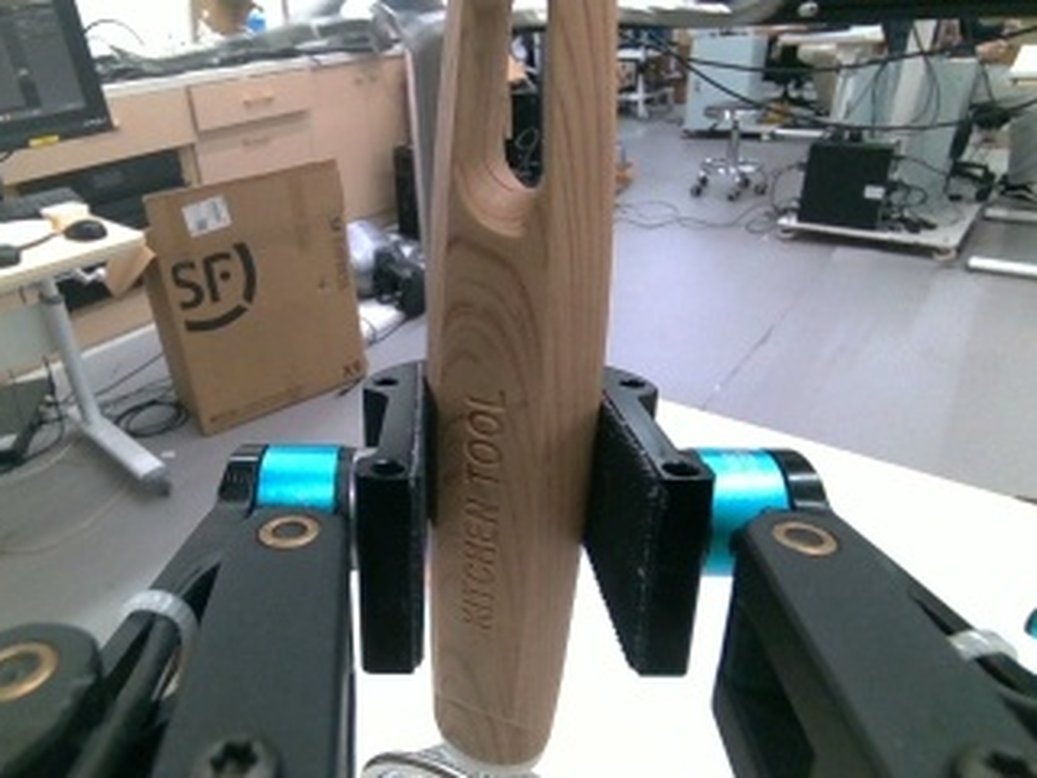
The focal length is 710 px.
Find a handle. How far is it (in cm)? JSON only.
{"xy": [516, 238], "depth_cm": 8.4}
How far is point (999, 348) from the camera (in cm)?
214.3
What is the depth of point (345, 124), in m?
3.136
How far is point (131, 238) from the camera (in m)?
1.442
